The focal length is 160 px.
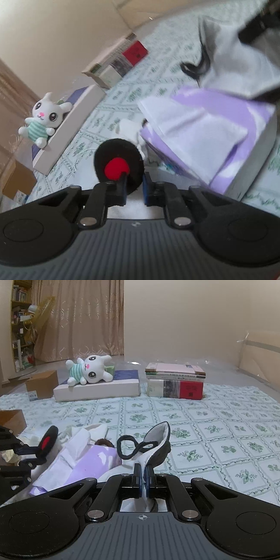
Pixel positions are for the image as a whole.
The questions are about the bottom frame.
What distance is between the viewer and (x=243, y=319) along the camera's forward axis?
3.888 feet

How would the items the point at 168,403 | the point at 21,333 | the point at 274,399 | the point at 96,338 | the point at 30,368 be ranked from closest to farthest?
the point at 168,403
the point at 274,399
the point at 21,333
the point at 30,368
the point at 96,338

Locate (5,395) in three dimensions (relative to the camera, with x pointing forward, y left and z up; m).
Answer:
(0.745, 0.843, 0.169)

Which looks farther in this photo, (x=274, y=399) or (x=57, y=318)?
(x=57, y=318)

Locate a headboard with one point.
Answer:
(276, 370)

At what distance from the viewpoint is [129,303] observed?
3.802ft

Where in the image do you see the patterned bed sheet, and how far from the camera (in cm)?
(229, 435), 39.0 cm

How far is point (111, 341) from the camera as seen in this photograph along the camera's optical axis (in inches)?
76.32

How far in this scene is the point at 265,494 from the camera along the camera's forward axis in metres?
0.21

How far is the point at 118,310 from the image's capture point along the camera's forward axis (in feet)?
5.64

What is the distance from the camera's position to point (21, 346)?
1.47m

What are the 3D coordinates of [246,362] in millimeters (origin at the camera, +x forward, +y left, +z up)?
(1320, -1095, 611)

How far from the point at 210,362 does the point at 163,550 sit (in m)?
1.69

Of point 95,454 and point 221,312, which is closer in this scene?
point 95,454

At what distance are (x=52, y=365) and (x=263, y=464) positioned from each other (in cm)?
216.5

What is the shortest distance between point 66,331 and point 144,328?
1.26 m

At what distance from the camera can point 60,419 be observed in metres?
0.49

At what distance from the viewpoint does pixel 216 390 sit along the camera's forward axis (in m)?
0.72

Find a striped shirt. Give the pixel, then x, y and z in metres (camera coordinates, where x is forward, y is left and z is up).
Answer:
(76,371), at (0.595, 0.254, 0.198)

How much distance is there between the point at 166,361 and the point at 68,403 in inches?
42.30
